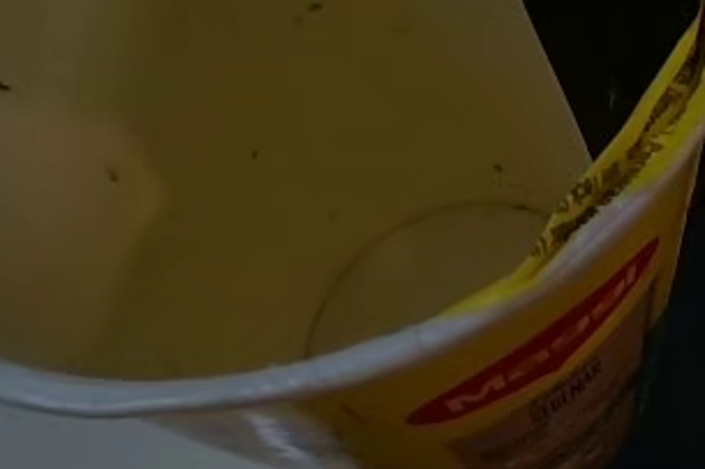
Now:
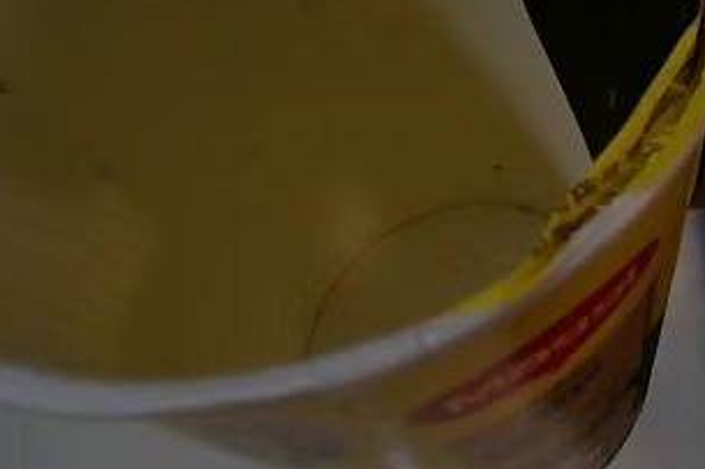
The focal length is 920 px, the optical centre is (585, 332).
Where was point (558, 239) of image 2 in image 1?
on the gripper
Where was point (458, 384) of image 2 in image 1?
on the gripper
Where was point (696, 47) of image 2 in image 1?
on the gripper
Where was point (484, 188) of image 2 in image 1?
moved
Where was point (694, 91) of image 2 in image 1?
on the gripper
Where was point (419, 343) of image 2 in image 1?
on the gripper
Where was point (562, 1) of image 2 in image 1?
on the gripper
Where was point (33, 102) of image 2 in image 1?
on the gripper
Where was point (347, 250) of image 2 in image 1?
moved
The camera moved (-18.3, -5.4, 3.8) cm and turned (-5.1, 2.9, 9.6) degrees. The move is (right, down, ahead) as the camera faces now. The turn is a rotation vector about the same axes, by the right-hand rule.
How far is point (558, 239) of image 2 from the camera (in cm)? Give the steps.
Same point in image 1: it moves with the camera, so can't triangulate
Estimated depth ≈ 5.6 cm
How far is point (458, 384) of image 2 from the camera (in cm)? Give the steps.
Same point in image 1: it moves with the camera, so can't triangulate
Estimated depth ≈ 6.2 cm
